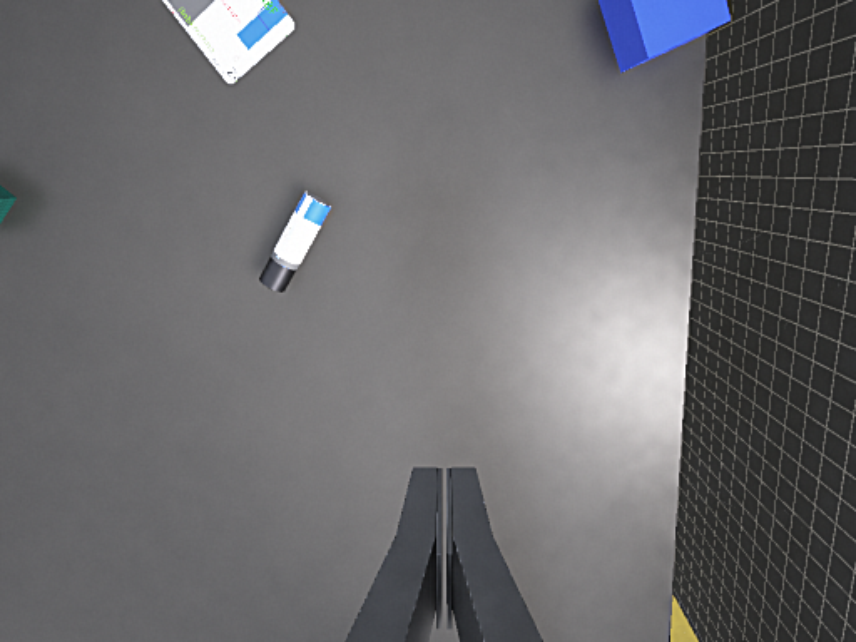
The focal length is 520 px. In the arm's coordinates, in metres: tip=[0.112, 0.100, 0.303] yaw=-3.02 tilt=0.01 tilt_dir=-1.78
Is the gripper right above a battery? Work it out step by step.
Battery: at (295, 243)
Spot straight below the gripper: (442, 289)
Gap right in the picture ≈ -0.093 m
Gap up in the picture ≈ 0.033 m
Picture right, in the arm's axes = (cos(yaw), sin(yaw)) = (cos(-3.02), sin(-3.02)) = (-0.993, -0.121)
Picture up, in the arm's axes = (-sin(yaw), cos(yaw)) = (0.121, -0.993)
Move = gap right * picture right + gap up * picture up = -0.093 * (-0.993, -0.121) + 0.033 * (0.121, -0.993) = (0.096, -0.022) m
New position = tip + move = (0.112, 0.100) + (0.096, -0.022) = (0.208, 0.078) m
Length of the move = sqrt(0.096^2 + (-0.022)^2) = 0.098 m
Lined up (within 0.02 m)? 0.098 >= 0.02, so no
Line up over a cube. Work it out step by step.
Cube: at (657, 25)
Spot straight below the gripper: (442, 289)
Gap right in the picture ≈ 0.110 m
Gap up in the picture ≈ 0.146 m
Picture right, in the arm's axes = (cos(yaw), sin(yaw)) = (cos(-3.02), sin(-3.02)) = (-0.993, -0.121)
Picture up, in the arm's axes = (-sin(yaw), cos(yaw)) = (0.121, -0.993)
Move = gap right * picture right + gap up * picture up = 0.110 * (-0.993, -0.121) + 0.146 * (0.121, -0.993) = (-0.092, -0.158) m
New position = tip + move = (0.112, 0.100) + (-0.092, -0.158) = (0.020, -0.058) m
Length of the move = sqrt((-0.092)^2 + (-0.158)^2) = 0.183 m
Lined up before the move (within 0.02 m)? 0.183 >= 0.02, so no
